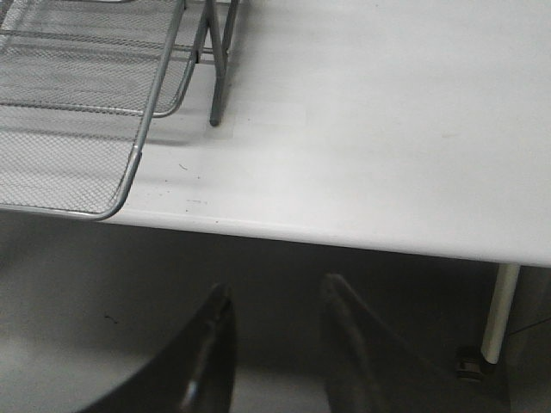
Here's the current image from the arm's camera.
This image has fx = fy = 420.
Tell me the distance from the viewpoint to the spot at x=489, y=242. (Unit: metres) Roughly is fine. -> about 0.39 m
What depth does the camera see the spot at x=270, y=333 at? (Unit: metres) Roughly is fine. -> about 1.07 m
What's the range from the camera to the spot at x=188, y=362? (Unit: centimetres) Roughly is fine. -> about 7 cm
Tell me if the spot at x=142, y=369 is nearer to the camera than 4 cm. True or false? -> false
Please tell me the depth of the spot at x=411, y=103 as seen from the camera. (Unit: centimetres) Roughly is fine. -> about 46 cm
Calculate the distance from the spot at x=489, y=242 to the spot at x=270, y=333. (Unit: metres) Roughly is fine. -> about 0.77 m
